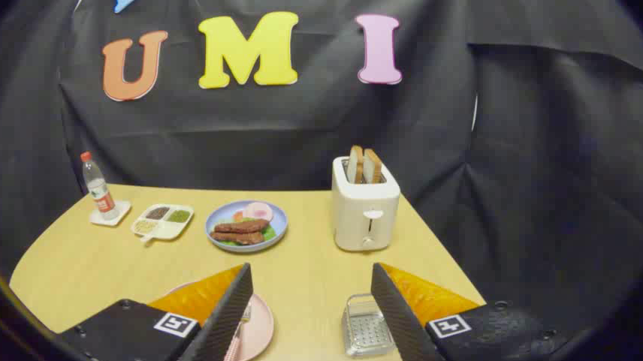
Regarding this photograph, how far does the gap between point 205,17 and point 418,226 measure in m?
0.991

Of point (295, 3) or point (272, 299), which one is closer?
point (272, 299)

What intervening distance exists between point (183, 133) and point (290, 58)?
466mm

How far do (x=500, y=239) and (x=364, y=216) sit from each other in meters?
0.661

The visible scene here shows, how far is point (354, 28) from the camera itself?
652 mm

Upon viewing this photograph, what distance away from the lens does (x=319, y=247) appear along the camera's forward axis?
1.663ft

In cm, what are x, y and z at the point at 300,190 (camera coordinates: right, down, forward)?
(-7.5, 4.1, 88.4)

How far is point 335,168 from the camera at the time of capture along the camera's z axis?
0.522 meters

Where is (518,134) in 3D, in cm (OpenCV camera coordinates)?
(67.0, -16.0, 60.0)

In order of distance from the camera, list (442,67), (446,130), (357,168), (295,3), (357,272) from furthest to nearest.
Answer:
1. (446,130)
2. (442,67)
3. (295,3)
4. (357,168)
5. (357,272)

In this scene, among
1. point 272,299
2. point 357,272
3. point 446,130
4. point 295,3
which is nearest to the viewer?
point 272,299

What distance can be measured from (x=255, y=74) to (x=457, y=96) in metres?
0.749

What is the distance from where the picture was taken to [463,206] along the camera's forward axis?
2.964ft

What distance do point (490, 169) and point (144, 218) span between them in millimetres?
1147

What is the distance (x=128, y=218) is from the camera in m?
0.517

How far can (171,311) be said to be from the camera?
0.245 feet

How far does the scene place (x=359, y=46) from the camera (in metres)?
0.683

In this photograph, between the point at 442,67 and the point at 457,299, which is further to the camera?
the point at 442,67

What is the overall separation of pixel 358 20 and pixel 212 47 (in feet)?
1.661

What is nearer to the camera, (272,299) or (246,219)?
(272,299)

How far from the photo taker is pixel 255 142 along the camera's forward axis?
78.4cm

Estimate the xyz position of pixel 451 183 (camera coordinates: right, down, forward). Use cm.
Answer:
(54.4, 2.4, 91.8)

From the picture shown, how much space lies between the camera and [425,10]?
0.620 m
